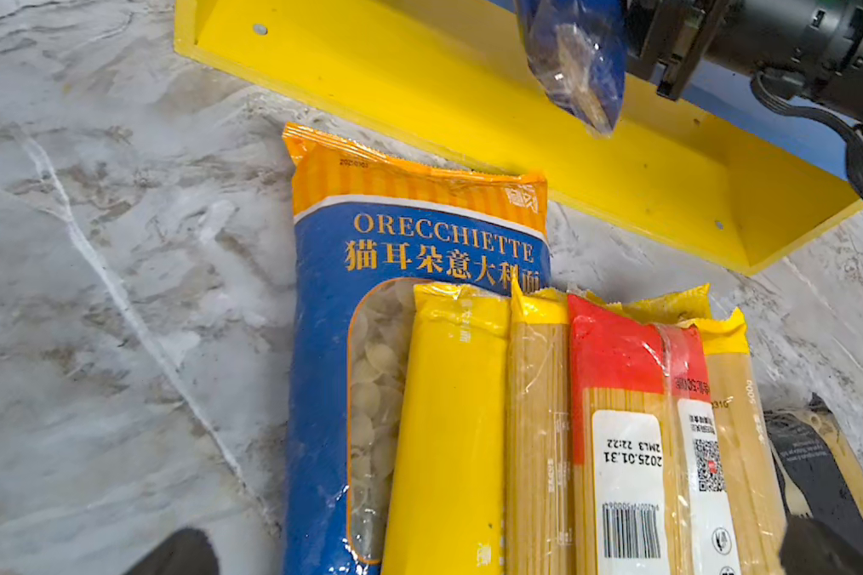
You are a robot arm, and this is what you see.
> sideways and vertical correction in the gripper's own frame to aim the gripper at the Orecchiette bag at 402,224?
Left 5.2 centimeters, then down 5.0 centimeters
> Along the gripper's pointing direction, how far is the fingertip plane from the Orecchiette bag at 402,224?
22.7 centimeters
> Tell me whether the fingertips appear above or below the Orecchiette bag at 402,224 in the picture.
Below
